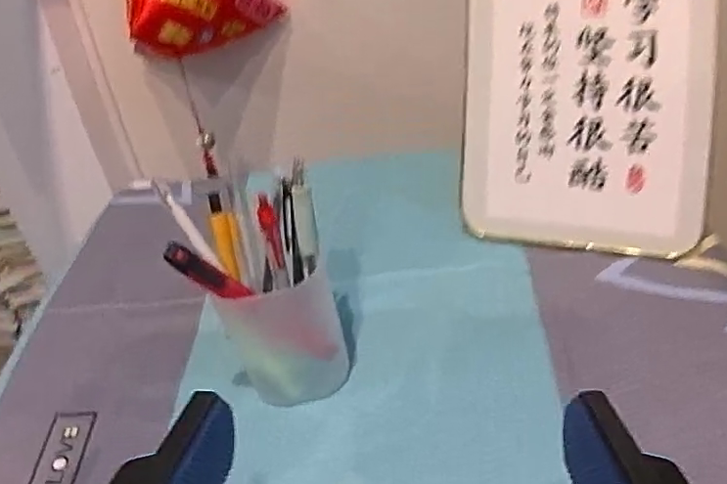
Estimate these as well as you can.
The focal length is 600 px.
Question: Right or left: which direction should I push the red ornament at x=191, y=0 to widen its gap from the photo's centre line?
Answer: left

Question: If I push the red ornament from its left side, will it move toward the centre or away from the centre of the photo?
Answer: toward the centre

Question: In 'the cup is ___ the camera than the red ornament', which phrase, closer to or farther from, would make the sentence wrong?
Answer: farther from

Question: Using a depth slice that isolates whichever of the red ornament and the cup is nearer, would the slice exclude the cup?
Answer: no

